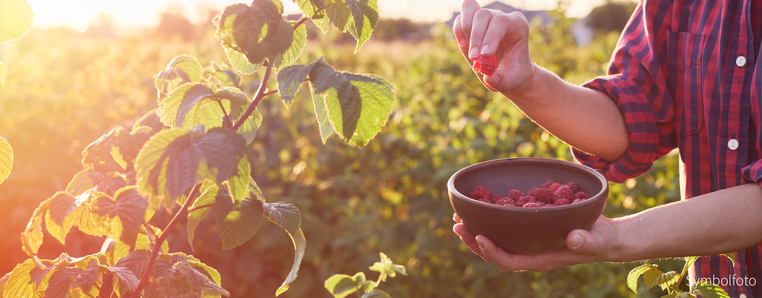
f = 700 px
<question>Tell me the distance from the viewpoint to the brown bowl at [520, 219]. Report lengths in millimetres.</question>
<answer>734 mm</answer>
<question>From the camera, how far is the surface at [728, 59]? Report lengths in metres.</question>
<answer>0.878 m</answer>
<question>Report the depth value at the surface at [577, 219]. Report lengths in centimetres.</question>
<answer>73.7 cm</answer>
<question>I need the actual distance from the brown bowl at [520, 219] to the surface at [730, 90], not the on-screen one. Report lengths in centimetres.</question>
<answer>35.6 cm</answer>
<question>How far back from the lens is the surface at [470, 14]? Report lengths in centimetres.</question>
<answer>82.8 cm</answer>
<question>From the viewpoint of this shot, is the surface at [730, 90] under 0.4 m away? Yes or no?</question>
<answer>no</answer>
